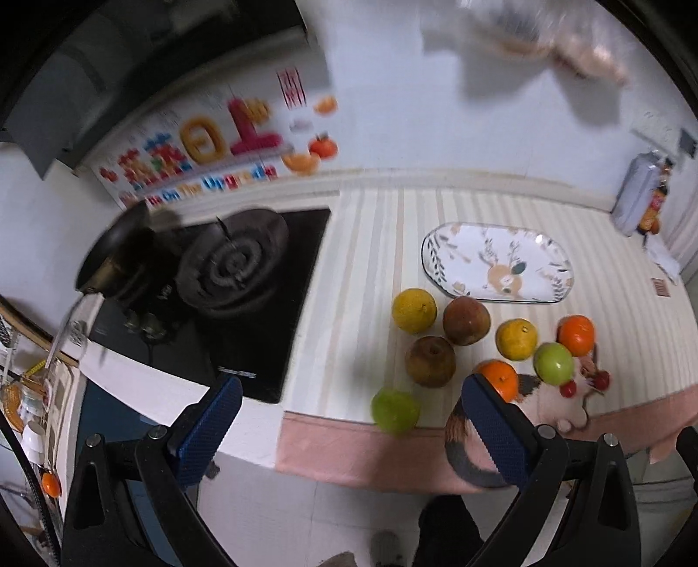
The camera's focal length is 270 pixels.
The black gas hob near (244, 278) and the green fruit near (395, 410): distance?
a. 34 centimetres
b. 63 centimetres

a

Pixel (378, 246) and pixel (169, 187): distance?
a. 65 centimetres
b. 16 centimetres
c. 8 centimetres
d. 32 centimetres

a

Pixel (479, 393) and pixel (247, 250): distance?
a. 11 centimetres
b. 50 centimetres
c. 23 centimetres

b

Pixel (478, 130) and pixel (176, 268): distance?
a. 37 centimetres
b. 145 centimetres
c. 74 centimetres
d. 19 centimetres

c

